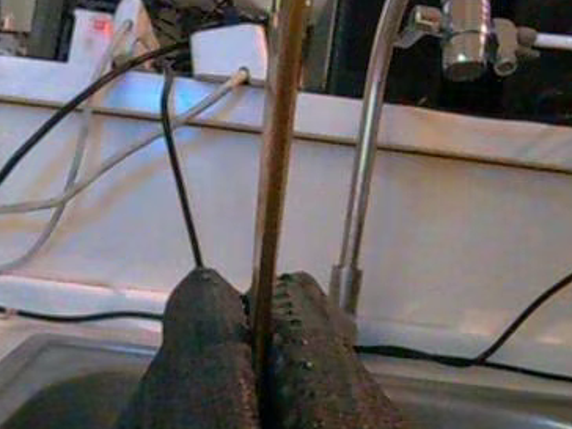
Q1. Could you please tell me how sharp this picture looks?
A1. The picture is rather soft and grainy, with fine details looking smeared.

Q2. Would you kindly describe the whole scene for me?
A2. Two dark gripper fingers reach in from the bottom, over what looks like a metal sink, with a long brownish rod running up between them. Behind them is a pale wall with a ledge, crossed by black and white cables. A thin metal pipe rises on the right, near a shiny metal fitting at the top.

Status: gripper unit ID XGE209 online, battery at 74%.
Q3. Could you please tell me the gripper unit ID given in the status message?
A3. The gripper unit ID is XGE209.

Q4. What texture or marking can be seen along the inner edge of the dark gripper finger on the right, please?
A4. A row of small bumps

Q5. camera to the point at column 283, row 101 distance pls
A5. approx. 0.072 m

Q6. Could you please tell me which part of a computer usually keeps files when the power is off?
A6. The storage drive

